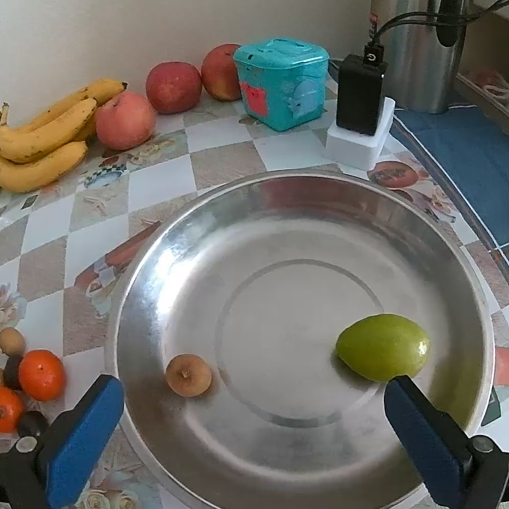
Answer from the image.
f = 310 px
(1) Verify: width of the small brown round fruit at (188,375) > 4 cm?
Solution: No
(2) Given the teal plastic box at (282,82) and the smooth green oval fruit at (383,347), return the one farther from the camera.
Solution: The teal plastic box
